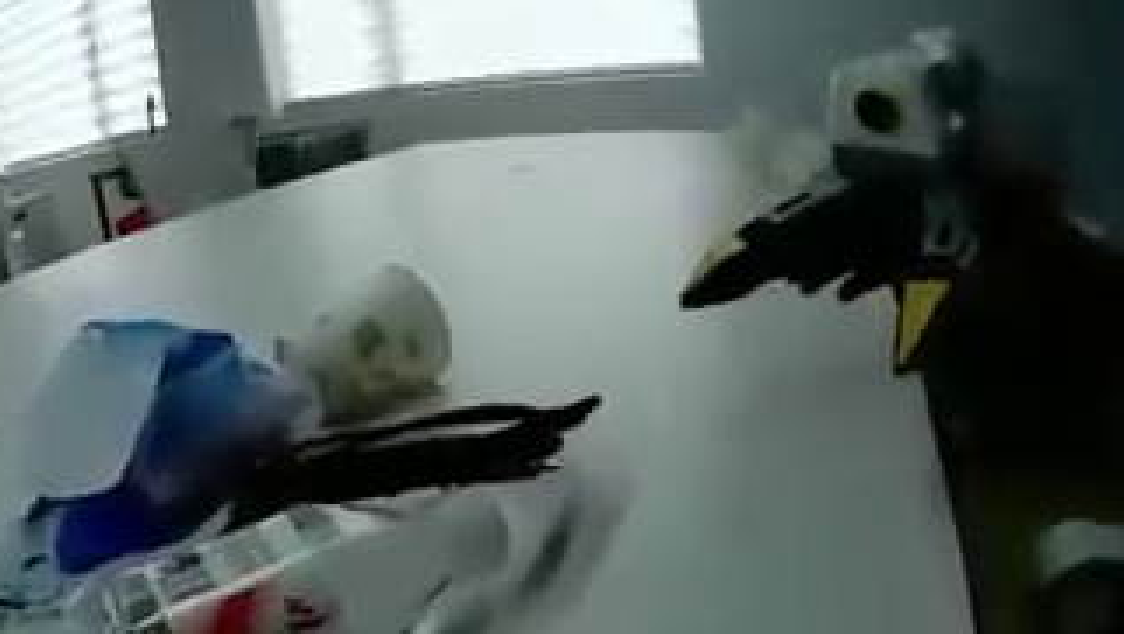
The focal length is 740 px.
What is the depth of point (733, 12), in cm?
209.5
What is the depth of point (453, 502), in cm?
24.2
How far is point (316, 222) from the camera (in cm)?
104.9
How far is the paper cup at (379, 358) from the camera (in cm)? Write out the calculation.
Physical span ~ 6.5 cm
Opposite edges: (342, 306), (407, 398)
Span in pixels = sqrt((407 - 342)**2 + (398 - 306)**2) = 113 px
Depth = focal length * physical span / span in pixels = 740 * 6.5 / 113 = 42.6 cm
